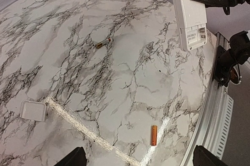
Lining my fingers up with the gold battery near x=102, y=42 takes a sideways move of 9.1 cm to the left.
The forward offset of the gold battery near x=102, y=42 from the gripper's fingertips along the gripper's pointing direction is 29.0 cm.
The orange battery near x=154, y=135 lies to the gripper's right.
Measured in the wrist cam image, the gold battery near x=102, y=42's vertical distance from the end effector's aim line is 3.9 cm up.
